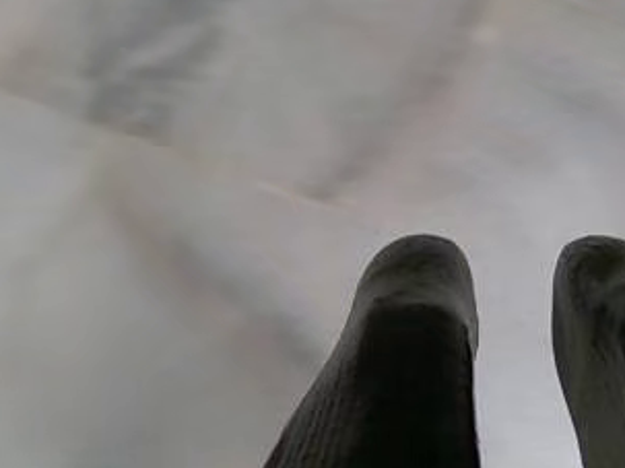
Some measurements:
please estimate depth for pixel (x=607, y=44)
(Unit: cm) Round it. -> 74 centimeters.
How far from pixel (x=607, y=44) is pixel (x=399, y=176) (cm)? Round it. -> 23 centimeters.
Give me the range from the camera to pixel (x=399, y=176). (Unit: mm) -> 713 millimeters.
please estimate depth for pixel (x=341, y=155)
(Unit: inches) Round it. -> 29 inches.
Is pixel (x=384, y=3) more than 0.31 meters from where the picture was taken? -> Yep.
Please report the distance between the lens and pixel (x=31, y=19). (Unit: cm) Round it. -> 81 centimeters.
